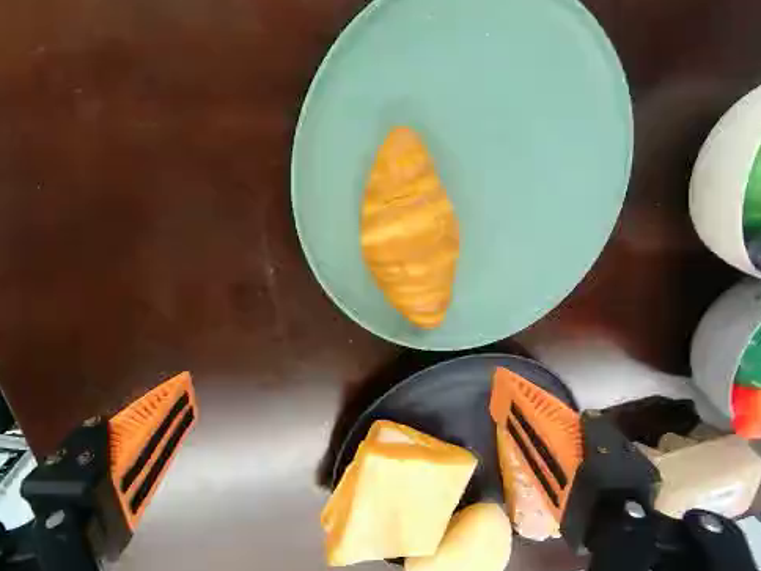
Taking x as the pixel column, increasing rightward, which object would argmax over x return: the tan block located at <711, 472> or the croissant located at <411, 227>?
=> the tan block
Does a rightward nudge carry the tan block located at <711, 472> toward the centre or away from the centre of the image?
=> away from the centre
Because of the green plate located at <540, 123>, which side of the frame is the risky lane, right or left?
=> right
